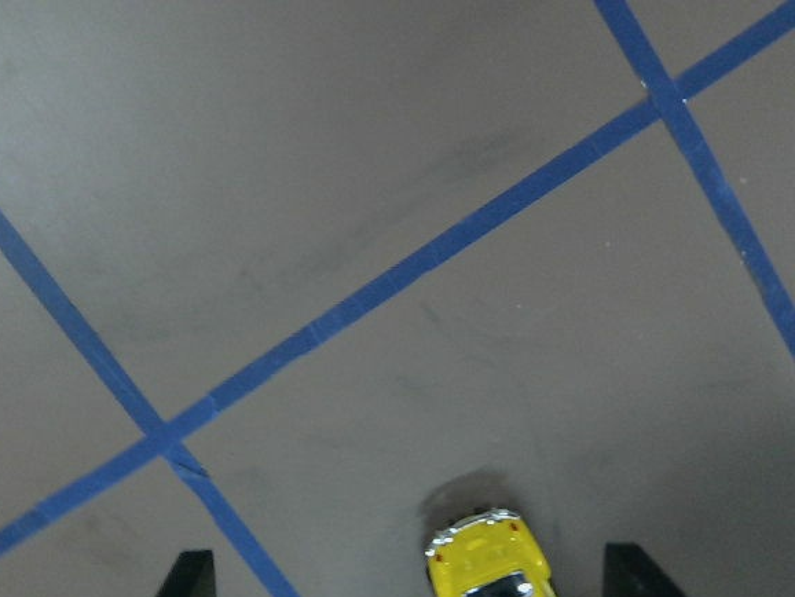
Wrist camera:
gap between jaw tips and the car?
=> 10.6 centimetres
